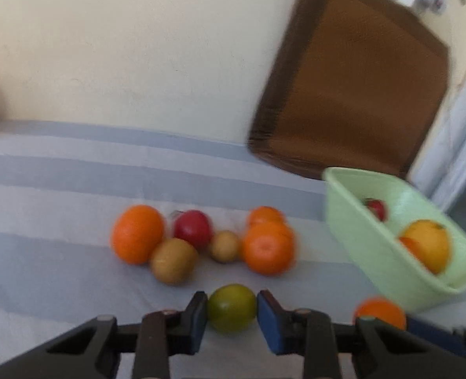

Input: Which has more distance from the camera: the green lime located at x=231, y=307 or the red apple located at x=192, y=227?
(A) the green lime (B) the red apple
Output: B
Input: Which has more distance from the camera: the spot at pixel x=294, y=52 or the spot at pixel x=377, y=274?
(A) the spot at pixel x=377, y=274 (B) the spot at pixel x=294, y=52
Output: B
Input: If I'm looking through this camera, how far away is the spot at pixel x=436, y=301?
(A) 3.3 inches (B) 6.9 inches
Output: B
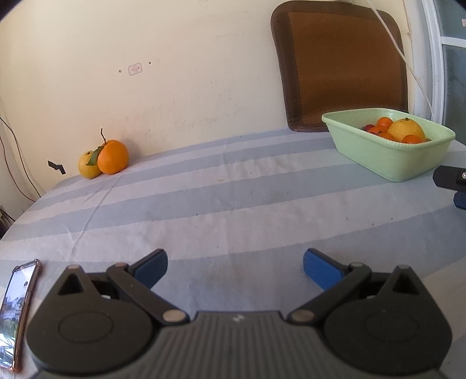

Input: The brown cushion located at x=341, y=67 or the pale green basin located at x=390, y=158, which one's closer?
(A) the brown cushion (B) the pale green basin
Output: B
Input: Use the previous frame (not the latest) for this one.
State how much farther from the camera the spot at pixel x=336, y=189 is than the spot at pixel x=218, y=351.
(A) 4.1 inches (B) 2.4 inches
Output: A
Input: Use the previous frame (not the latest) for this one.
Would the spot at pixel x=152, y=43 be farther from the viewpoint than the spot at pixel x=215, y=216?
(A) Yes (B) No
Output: A
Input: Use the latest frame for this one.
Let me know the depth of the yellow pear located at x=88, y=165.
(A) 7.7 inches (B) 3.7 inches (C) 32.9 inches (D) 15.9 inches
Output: D
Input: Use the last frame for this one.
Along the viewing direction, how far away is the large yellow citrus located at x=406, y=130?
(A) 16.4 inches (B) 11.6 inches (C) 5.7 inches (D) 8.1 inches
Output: D
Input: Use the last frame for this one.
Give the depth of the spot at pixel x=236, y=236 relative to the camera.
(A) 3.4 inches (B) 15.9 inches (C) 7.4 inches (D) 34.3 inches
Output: C
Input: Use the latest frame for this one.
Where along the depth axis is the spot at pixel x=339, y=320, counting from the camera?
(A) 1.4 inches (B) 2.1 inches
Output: B
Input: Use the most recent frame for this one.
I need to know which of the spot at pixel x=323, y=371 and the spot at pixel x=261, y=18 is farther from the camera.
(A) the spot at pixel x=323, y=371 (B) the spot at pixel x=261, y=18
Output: B
